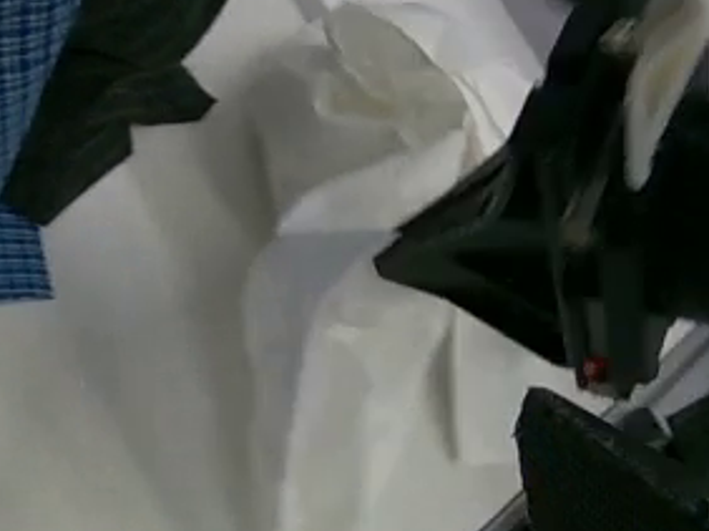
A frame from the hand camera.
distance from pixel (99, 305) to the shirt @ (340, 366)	4.8 inches
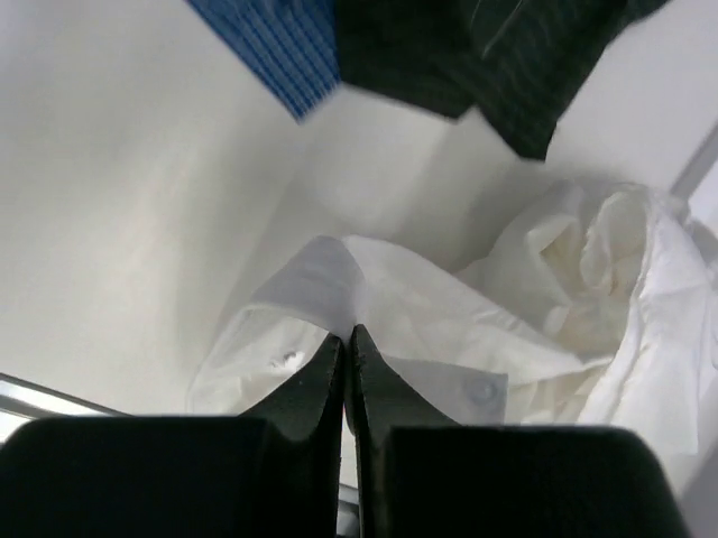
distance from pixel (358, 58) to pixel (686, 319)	9.9 inches
